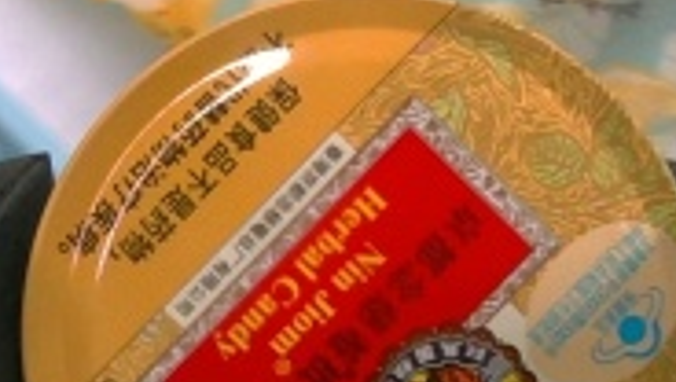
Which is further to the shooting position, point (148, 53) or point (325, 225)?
point (148, 53)

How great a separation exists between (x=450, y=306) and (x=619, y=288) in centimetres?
1.6

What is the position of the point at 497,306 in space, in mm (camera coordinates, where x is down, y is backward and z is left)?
(11, -75, -15)

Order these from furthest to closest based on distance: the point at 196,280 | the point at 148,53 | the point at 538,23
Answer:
1. the point at 538,23
2. the point at 148,53
3. the point at 196,280

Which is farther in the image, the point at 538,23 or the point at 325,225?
the point at 538,23

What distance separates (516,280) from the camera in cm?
7.6

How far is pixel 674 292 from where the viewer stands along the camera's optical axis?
0.078m

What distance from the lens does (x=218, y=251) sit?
74 millimetres

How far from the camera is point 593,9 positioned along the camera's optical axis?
0.940ft

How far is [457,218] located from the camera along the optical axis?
2.99 inches

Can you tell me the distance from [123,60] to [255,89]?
18.1 cm

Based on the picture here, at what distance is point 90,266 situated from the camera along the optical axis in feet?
0.240

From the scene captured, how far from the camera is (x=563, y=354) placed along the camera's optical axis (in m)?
0.075

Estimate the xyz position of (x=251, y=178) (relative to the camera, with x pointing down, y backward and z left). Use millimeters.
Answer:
(-1, -75, 8)

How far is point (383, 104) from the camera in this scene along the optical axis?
7.7 centimetres

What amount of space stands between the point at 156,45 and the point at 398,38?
185 millimetres

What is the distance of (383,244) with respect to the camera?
75 mm

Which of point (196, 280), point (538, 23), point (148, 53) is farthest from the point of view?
point (538, 23)

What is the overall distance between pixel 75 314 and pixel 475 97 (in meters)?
0.043

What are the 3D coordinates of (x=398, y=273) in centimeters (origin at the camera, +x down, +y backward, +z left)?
(0.8, -7.5, -0.6)

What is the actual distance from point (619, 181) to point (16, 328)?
0.204 ft

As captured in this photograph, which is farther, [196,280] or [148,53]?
[148,53]
